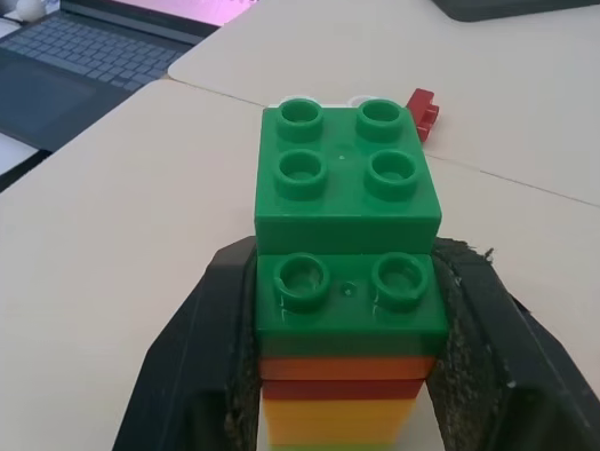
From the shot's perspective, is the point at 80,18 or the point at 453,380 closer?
the point at 453,380

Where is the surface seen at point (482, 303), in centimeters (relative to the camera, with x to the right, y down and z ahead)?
(2.8, 1.2, 6.9)

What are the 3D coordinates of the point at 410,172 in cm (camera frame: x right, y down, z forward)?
(2.1, -1.0, 8.4)

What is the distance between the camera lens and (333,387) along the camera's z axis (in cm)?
8.9

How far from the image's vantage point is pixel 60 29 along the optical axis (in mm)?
652

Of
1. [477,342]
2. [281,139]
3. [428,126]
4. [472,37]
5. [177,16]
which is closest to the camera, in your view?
[477,342]

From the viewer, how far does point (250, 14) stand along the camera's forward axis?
34.5 cm

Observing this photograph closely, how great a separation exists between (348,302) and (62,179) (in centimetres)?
18.6

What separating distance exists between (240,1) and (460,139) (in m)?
0.50

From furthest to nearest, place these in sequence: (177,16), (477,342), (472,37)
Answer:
(177,16) > (472,37) > (477,342)

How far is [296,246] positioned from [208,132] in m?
0.17

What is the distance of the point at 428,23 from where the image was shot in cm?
33.6

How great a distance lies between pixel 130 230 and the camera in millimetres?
190

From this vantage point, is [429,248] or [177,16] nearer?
[429,248]

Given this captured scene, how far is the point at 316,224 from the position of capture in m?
0.08

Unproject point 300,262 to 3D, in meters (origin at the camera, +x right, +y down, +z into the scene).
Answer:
(0.000, 0.006, 0.078)

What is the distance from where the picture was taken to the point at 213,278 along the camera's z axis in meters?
0.08

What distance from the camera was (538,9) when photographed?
0.34m

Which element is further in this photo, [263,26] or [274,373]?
[263,26]

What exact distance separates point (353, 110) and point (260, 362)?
56mm

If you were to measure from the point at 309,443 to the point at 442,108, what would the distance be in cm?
20.6

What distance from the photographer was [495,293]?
0.234 ft

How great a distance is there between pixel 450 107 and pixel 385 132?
0.19 m
